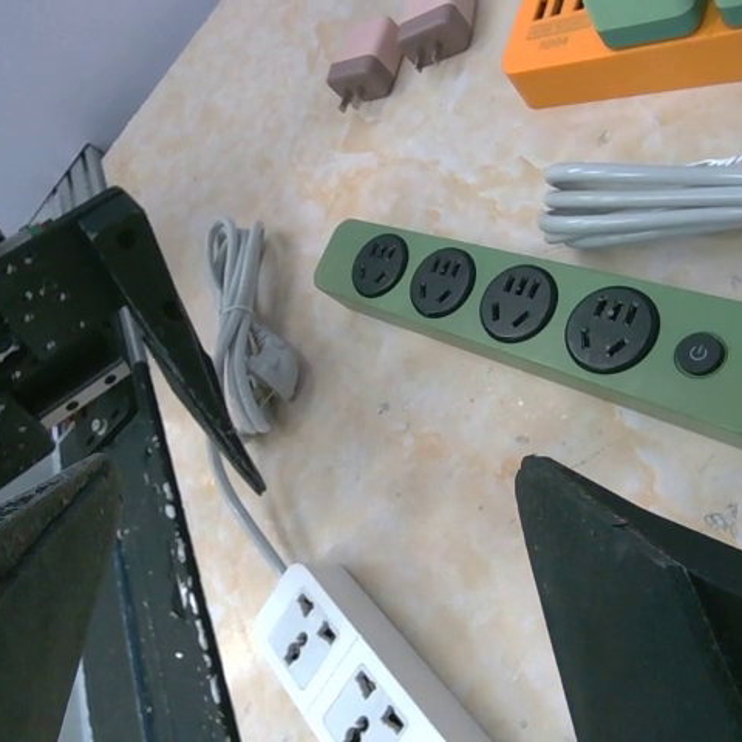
<question>From the wrist camera view, how far is the orange socket strip at (565, 70) from the fingertips? (in cm) Digits only.</question>
<answer>26.5</answer>
<question>From the wrist camera view, how far is the plug at (433, 45) from the fingertips? (in cm) Digits only.</question>
<answer>34.6</answer>
<question>From the wrist camera view, how far is the green power strip at (702, 359) from the fingertips? (in cm) Digits only.</question>
<answer>16.0</answer>
